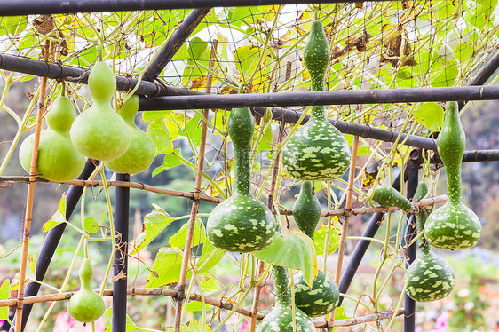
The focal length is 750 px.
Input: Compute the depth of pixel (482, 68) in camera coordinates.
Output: Approximately 8.3 ft.
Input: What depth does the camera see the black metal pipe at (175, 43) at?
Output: Approximately 5.6 ft.
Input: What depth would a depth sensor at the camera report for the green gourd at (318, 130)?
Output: Approximately 5.9 ft.
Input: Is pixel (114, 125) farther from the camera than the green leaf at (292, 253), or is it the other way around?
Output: The green leaf at (292, 253).
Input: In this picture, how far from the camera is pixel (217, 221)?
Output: Approximately 5.7 ft.
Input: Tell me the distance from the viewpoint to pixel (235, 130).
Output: Approximately 5.7 ft.
